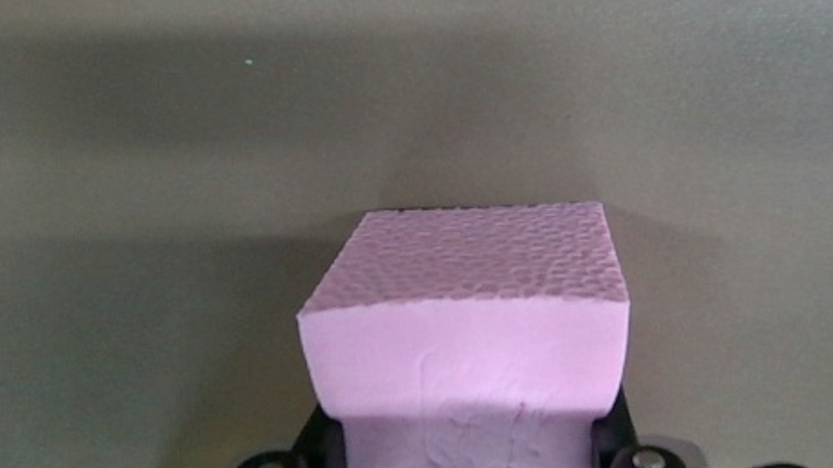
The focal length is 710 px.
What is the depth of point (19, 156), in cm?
18.8
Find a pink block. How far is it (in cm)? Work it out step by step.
Location: (464, 331)
Edge pixels: (320, 400), (617, 387)
Size in pixels = √((617 - 320)² + (400 - 387)²) = 297 px
Real size ≈ 5.4 cm
Distance = focal length · real size / size in pixels = 710 · 5.4 / 297 = 12.9 cm
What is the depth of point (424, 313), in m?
0.124
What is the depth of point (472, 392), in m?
0.128
